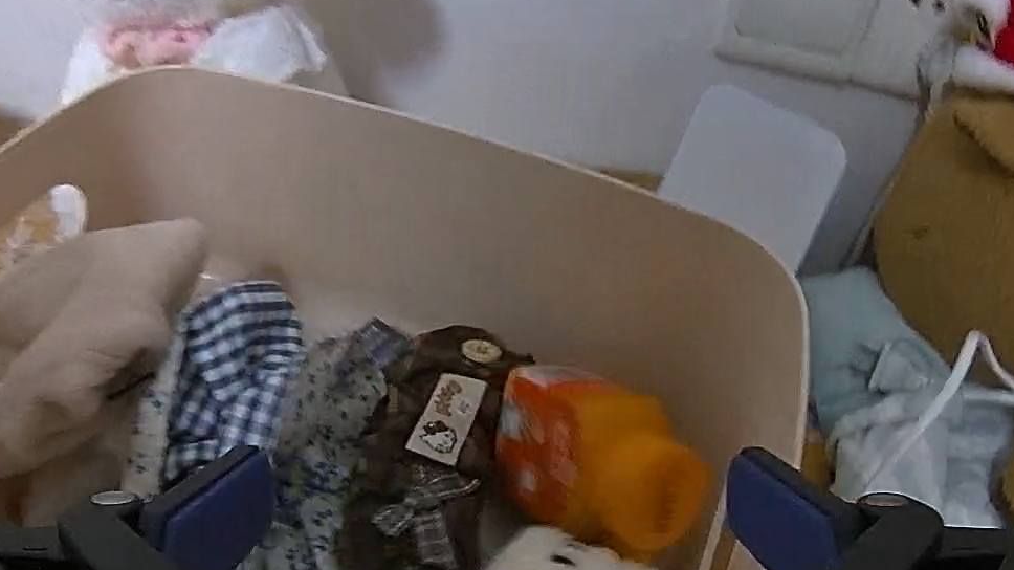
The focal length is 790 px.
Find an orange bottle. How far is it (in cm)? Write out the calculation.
Location: (591, 452)
Endpoints: (501, 421), (703, 504)
Apparent size = √((703 − 501)² + (504 − 421)²) = 218 px
Physical size ≈ 7.8 cm
Depth = focal length × physical size ÷ apparent size = 790 × 7.8 ÷ 218 = 28.3 cm
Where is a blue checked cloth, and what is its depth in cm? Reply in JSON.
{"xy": [229, 368], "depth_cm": 24.8}
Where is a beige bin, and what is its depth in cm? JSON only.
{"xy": [413, 190], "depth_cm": 30.9}
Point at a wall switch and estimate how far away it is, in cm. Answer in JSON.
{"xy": [811, 1], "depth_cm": 40.2}
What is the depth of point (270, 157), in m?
0.325
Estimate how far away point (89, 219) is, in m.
0.316
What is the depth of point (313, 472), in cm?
26.7
